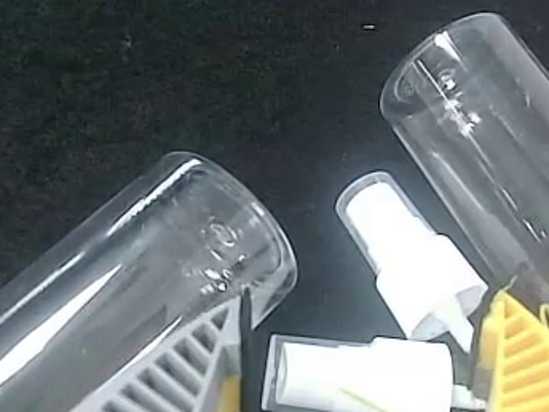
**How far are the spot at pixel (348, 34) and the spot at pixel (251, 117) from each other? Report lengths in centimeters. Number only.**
4.9

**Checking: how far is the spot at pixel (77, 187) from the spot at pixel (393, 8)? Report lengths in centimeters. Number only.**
12.2

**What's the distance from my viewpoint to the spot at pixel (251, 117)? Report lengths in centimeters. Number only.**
21.9

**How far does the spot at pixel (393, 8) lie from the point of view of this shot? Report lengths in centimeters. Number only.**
24.8

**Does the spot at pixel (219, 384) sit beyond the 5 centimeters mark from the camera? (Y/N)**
Y

